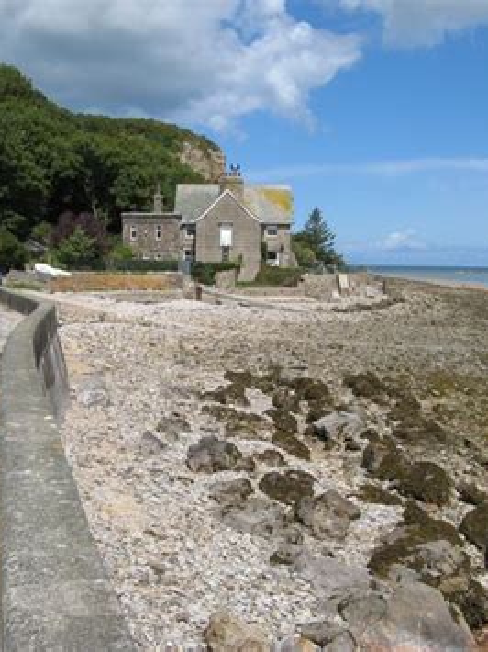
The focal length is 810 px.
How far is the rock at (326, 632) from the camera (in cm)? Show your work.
Edges: (301, 636), (346, 631)
Actual size ≈ 36.1 cm
Size in the image = √((346 - 301)² + (636 - 631)²) = 45 px
Distance = focal length · actual size / size in the image = 810 · 36.1 / 45 = 649.8 cm
